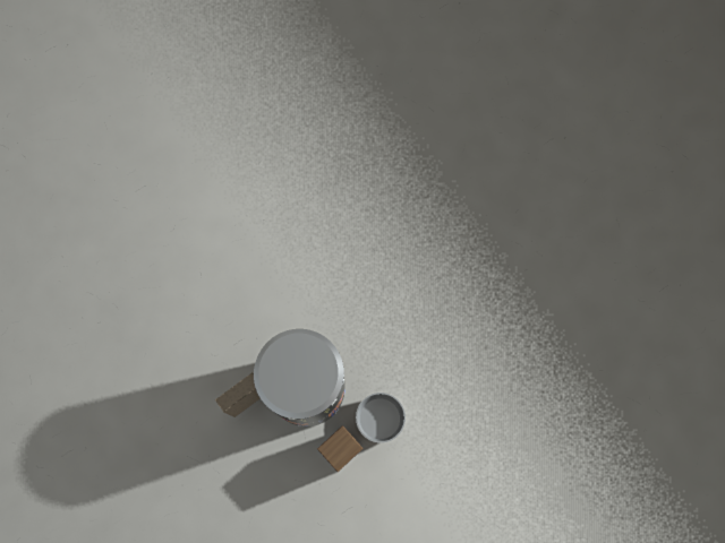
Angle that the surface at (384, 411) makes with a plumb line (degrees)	90
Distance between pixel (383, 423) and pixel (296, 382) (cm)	14
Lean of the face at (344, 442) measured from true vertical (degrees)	90
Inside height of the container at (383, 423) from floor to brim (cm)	2
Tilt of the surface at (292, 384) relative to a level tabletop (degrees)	0
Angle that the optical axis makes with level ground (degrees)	76
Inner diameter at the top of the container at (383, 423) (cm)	4
